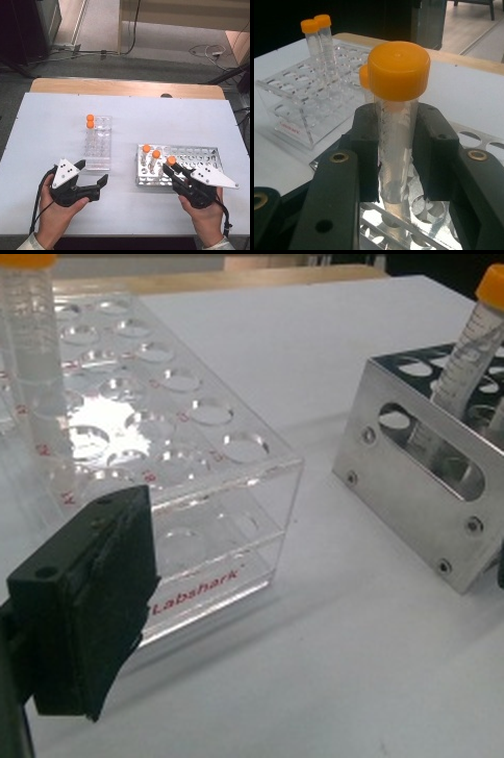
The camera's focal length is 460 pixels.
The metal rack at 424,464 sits 214 millimeters from the camera.
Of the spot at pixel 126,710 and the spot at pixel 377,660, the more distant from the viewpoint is the spot at pixel 377,660.
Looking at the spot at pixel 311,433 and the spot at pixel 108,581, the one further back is the spot at pixel 311,433.
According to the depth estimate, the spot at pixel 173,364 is 196 millimeters from the camera.
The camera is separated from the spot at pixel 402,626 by 199 millimeters.
